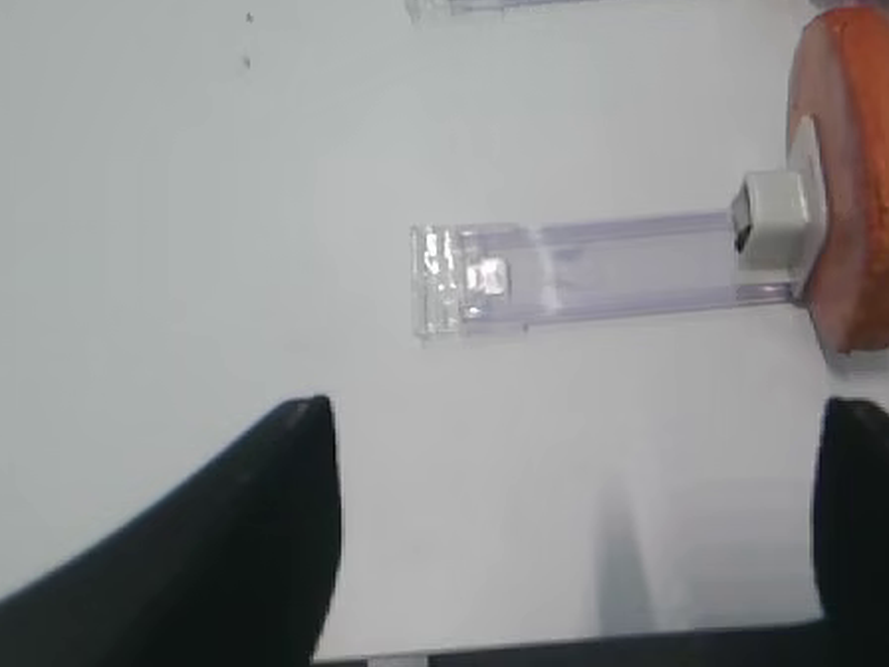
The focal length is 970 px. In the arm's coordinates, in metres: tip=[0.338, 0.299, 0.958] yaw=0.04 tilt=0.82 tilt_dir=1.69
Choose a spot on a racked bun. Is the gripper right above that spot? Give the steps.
Racked bun: pixel (872, 205)
Spot straight below the gripper: (625, 571)
Offset right in the picture: about 0.065 m
Offset up in the picture: about 0.073 m
Picture right, in the arm's axes = (cos(yaw), sin(yaw)) = (cos(0.04), sin(0.04)) = (0.999, 0.040)
Picture up, in the arm's axes = (-sin(yaw), cos(yaw)) = (-0.040, 0.999)
Move = offset right * picture right + offset up * picture up = 0.065 * (0.999, 0.040) + 0.073 * (-0.040, 0.999) = (0.062, 0.076) m
Goal = tip + move = (0.338, 0.299) + (0.062, 0.076) = (0.400, 0.375) m
Distance to move = sqrt(0.062^2 + 0.076^2) = 0.098 m
Lined up (within 0.02 m)? 0.098 >= 0.02, so no
